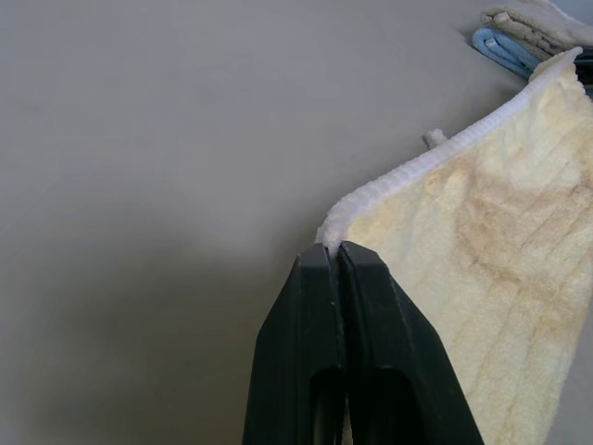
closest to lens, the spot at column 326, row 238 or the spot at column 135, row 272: spot at column 326, row 238
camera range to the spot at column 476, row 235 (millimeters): 156
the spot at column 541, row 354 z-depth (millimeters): 138
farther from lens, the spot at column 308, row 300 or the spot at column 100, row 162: spot at column 100, row 162
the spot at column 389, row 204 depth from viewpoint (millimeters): 121
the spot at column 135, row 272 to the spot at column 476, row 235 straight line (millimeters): 138
